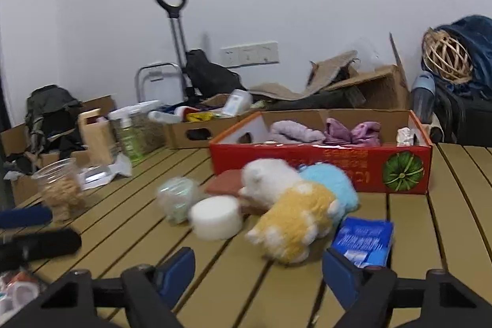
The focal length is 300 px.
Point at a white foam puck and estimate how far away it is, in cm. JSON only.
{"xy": [215, 215], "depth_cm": 33.0}
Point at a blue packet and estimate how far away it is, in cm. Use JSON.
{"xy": [365, 238], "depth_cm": 26.2}
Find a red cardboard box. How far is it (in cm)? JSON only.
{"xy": [322, 154], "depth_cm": 38.8}
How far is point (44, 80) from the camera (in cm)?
149.6
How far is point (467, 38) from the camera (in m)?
0.687
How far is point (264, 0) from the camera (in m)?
1.036
